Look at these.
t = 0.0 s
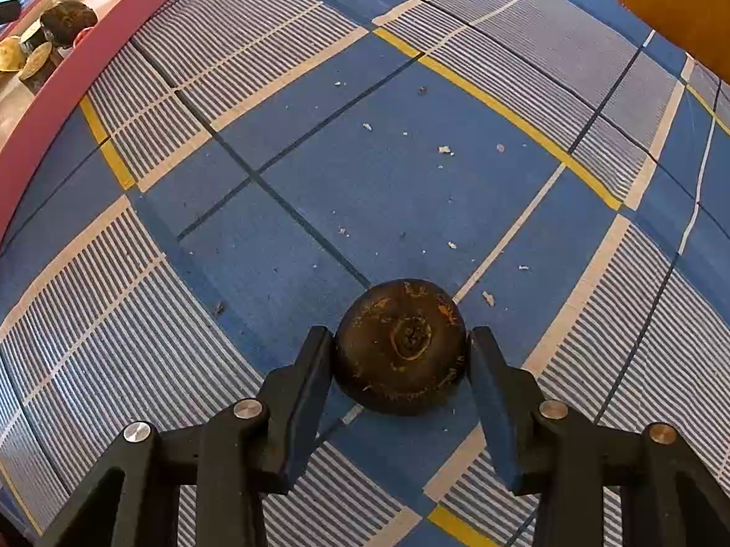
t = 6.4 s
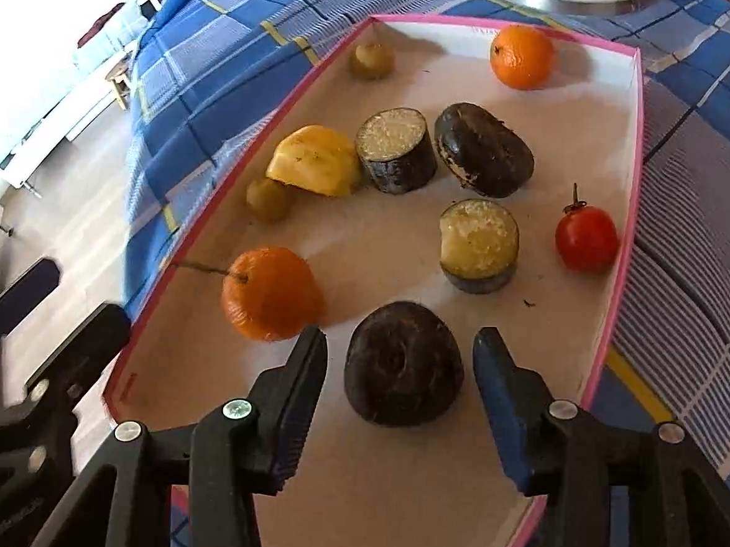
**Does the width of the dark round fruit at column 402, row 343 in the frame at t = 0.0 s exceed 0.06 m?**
no

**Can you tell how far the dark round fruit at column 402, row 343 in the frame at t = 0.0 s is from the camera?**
0.108 m

